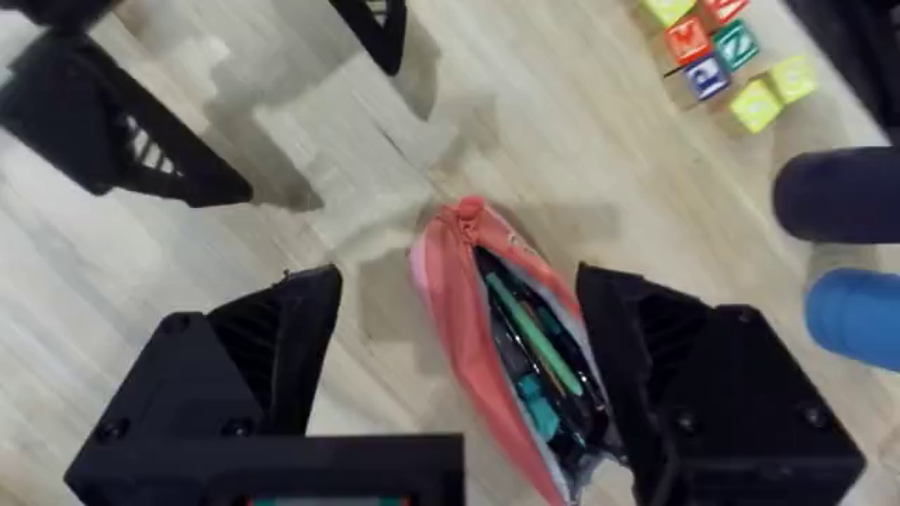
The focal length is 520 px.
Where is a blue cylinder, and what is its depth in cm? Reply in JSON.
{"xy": [854, 295], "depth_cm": 39.8}
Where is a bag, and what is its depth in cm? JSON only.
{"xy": [539, 440], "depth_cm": 33.3}
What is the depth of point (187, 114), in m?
0.381
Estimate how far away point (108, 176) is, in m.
0.221
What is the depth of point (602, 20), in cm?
40.6
